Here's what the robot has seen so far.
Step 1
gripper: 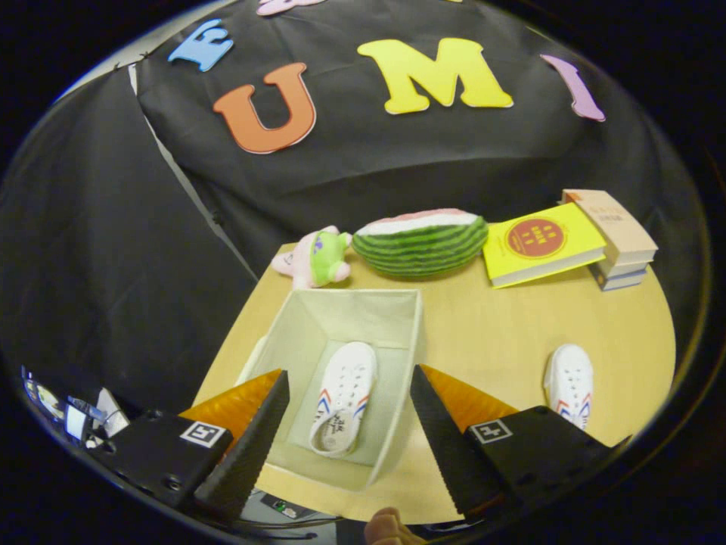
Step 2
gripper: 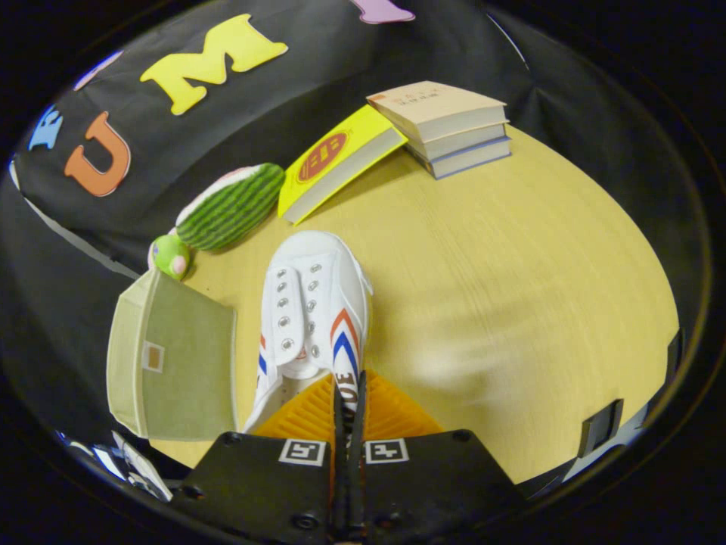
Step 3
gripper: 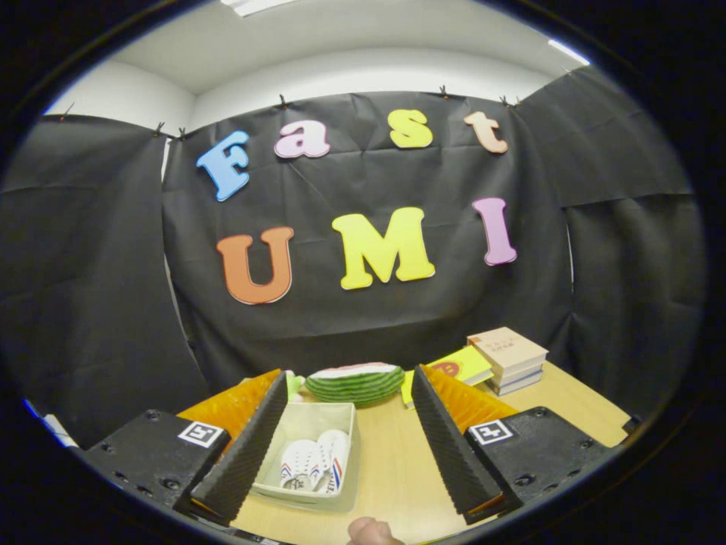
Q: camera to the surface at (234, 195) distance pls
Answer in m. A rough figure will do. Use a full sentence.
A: From the viewpoint of this photo, the surface at (234, 195) is 0.84 meters away.
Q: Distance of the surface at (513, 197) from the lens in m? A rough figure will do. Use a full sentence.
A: Looking through the camera, the surface at (513, 197) is about 0.82 meters away.
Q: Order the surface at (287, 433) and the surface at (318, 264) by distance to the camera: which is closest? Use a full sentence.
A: Comparing how far the surface at (287, 433) and the surface at (318, 264) are from the camera, the nearer is the surface at (287, 433).
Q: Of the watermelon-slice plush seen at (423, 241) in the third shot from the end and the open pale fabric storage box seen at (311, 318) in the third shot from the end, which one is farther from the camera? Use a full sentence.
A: Ranking the open pale fabric storage box seen at (311, 318) in the third shot from the end and the watermelon-slice plush seen at (423, 241) in the third shot from the end by depth, the farther comes out as the watermelon-slice plush.
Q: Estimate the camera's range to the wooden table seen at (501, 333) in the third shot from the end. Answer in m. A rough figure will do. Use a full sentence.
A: The estimated depth of the wooden table seen at (501, 333) in the third shot from the end from the camera is 0.37 meters.
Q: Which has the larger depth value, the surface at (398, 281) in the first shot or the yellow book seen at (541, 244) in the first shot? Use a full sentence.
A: Of the surface at (398, 281) in the first shot and the yellow book seen at (541, 244) in the first shot, the more remote from the camera is the surface at (398, 281) in the first shot.
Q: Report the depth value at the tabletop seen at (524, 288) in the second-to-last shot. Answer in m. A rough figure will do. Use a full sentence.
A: Seen from the camera, the tabletop seen at (524, 288) in the second-to-last shot lies at a depth of 0.22 meters.
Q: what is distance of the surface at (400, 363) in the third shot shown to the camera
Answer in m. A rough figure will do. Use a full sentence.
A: Looking through the camera, the surface at (400, 363) in the third shot shown is about 0.87 meters away.
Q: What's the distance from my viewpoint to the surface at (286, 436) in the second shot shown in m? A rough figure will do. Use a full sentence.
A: The surface at (286, 436) in the second shot shown is at a depth of 0.07 meters.
